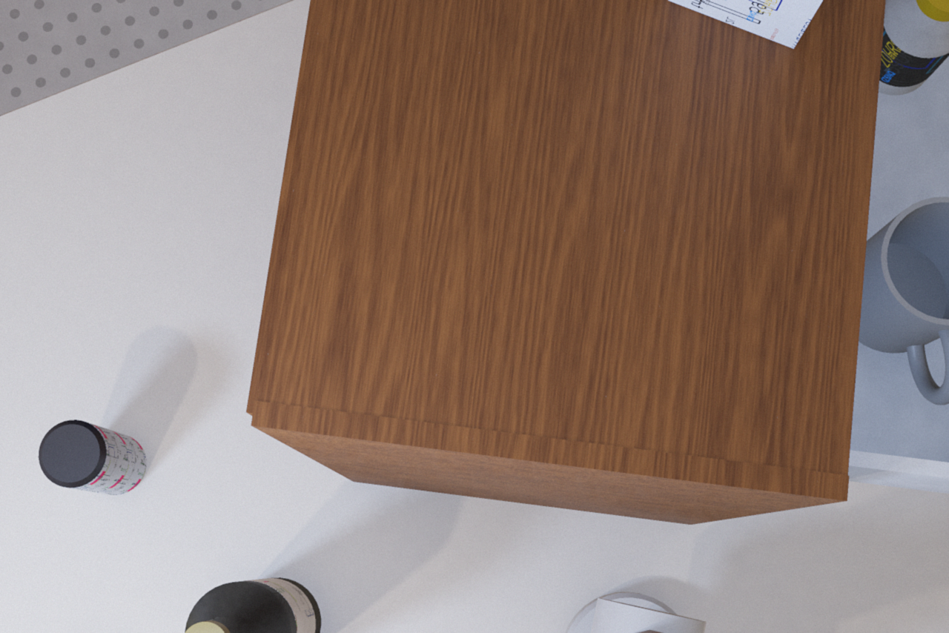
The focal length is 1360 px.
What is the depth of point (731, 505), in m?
0.81
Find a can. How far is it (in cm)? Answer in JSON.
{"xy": [91, 458], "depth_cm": 105.1}
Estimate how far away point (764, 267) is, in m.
0.68
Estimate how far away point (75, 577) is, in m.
1.17
